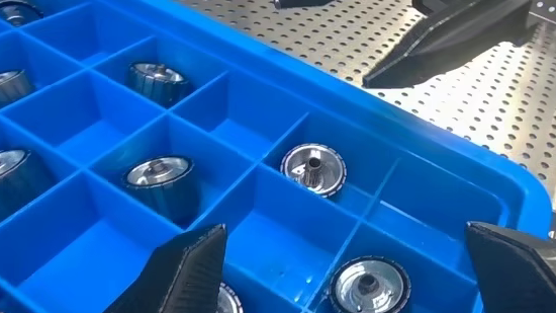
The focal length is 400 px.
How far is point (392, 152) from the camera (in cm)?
20.6
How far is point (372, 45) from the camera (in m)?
0.401
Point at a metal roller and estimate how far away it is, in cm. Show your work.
Position in the image: (368, 287)
Opposite edges: (330, 300), (409, 303)
Size in pixels = √((409 - 330)² + (303 - 300)²) = 79 px
Physical size ≈ 3.2 cm
Depth = focal length · physical size / size in pixels = 400 · 3.2 / 79 = 16.2 cm
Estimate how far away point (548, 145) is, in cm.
34.4
